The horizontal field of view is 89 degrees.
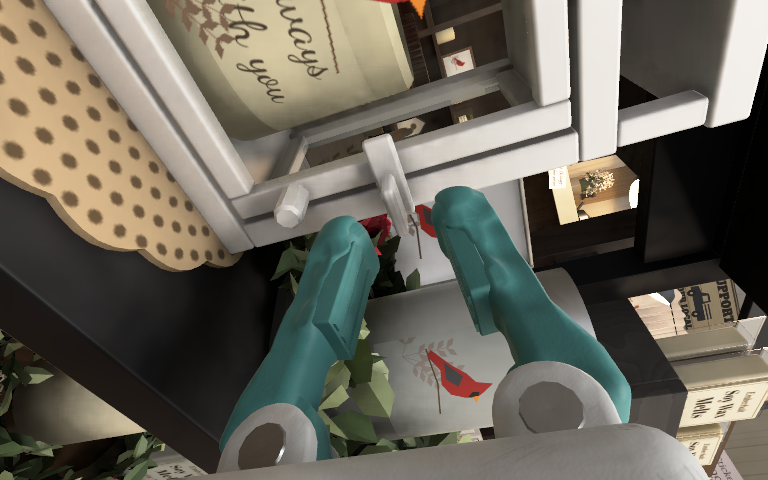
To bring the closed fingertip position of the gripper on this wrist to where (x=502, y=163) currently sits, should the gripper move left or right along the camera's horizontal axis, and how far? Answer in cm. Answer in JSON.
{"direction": "right", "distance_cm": 3.4}

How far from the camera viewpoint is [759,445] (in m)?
2.585

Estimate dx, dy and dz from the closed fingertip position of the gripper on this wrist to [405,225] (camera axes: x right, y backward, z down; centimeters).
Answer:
(0.1, -0.6, -0.2)

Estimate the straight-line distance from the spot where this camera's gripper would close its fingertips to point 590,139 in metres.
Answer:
0.069

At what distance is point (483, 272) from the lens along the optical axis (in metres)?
0.087

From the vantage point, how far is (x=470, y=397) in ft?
0.602

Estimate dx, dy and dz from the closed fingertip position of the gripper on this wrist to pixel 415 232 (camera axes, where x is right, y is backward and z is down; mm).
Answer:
(19, -192, -4)

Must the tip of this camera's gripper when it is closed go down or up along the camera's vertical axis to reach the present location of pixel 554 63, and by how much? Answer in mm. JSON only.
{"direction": "up", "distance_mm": 49}

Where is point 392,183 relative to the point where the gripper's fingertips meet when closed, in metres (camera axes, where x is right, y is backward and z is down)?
(-0.004, -0.001, -0.016)

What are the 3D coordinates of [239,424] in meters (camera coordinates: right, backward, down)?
(-0.029, -0.078, 0.037)

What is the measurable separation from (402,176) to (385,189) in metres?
0.012

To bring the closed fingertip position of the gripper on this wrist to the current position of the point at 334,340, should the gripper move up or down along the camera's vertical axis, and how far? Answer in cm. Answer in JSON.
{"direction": "down", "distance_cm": 2.7}

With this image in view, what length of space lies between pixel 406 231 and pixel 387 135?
3.2 cm

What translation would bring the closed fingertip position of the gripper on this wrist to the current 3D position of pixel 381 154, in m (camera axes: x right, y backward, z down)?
(-0.007, -0.002, -0.025)

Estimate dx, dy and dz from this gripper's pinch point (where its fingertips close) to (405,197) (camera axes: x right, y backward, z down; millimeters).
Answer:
(1, -12, -12)

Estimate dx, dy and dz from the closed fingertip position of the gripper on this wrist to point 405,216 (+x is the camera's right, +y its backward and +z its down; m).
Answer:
(0.001, -0.010, -0.006)

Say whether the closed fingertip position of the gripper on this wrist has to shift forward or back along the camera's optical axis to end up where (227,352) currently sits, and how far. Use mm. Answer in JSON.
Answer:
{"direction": "forward", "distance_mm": 27}

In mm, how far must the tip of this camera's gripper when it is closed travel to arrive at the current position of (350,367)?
63

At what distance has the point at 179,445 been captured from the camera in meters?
0.136
